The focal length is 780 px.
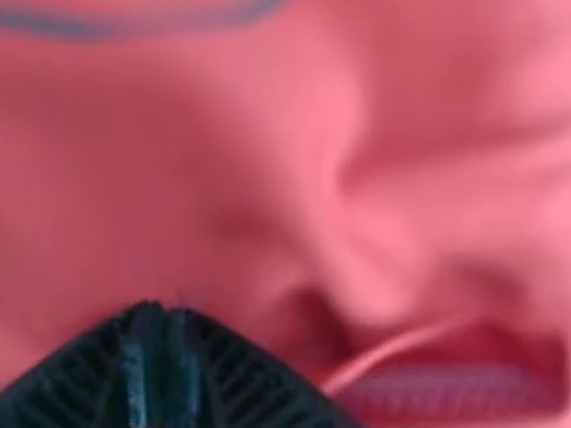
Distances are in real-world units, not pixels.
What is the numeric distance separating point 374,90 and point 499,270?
36mm

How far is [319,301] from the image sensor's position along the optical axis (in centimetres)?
13.0

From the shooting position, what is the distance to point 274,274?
12.9 cm

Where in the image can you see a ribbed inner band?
(458, 384)

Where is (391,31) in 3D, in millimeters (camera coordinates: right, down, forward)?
(18, -30, 129)

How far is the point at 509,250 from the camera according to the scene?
130 millimetres

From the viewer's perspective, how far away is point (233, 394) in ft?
0.34

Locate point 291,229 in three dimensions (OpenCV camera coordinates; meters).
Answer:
(0.001, 0.003, 0.127)

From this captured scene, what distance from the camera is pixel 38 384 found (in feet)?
0.33

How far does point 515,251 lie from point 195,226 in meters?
0.05

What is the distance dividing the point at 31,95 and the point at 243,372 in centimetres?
5.8

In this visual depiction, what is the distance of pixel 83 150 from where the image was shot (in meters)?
0.13

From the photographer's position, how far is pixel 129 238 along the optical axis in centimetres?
13.0

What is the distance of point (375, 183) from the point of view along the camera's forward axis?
0.426 feet

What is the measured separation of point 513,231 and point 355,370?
0.112 ft
